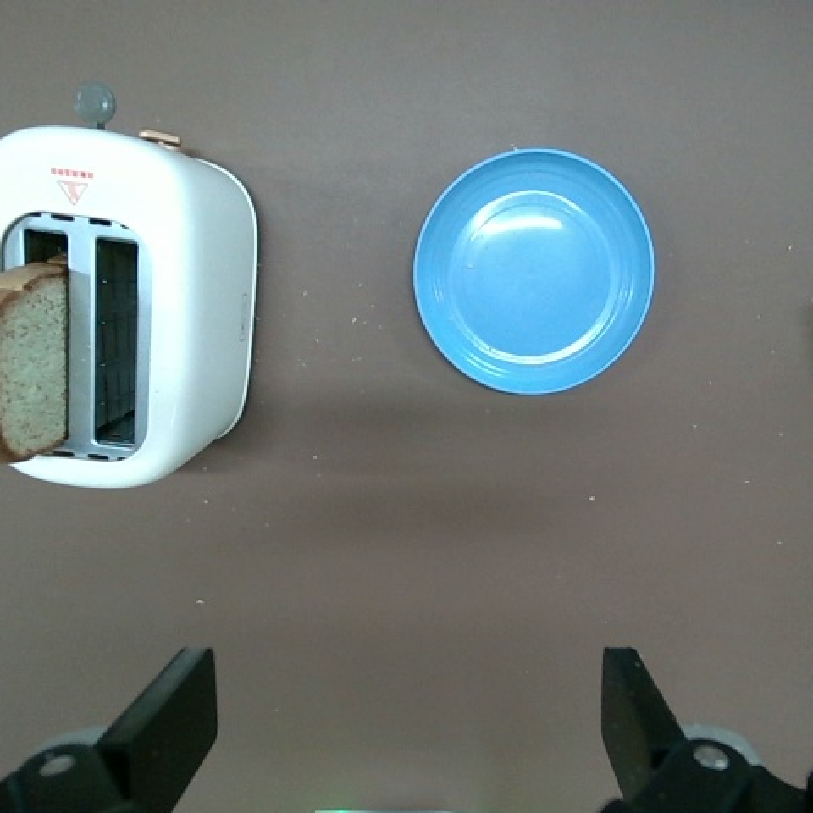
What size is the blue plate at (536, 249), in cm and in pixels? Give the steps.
Actual size: about 19.7 cm
Edges: (533, 149), (533, 393)
Size in the image = 393 - 149 = 244 px
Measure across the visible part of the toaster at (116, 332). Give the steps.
Actual size: about 21.6 cm
Edges: (116, 132), (116, 486)
Size in the image = 486 - 132 = 354 px
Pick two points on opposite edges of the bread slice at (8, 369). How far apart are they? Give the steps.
Actual size: about 10.3 cm
Edges: (8, 271), (8, 461)
Size in the image = 461 - 271 = 190 px
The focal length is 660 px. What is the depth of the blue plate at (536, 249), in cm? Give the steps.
Depth = focal length * actual size / size in the image = 660 * 19.7 / 244 = 53.3 cm
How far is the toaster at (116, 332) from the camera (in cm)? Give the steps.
Depth = focal length * actual size / size in the image = 660 * 21.6 / 354 = 40.3 cm
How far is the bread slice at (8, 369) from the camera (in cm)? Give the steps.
Depth = focal length * actual size / size in the image = 660 * 10.3 / 190 = 35.8 cm
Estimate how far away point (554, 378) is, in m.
0.56
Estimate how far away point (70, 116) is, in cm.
51.6
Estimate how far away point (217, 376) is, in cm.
47.2
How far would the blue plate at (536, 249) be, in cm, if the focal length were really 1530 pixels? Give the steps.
Depth = focal length * actual size / size in the image = 1530 * 19.7 / 244 = 123.5 cm
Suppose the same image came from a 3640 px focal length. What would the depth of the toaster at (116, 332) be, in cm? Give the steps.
Depth = focal length * actual size / size in the image = 3640 * 21.6 / 354 = 222.1 cm
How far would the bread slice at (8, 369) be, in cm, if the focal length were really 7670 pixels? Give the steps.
Depth = focal length * actual size / size in the image = 7670 * 10.3 / 190 = 415.8 cm
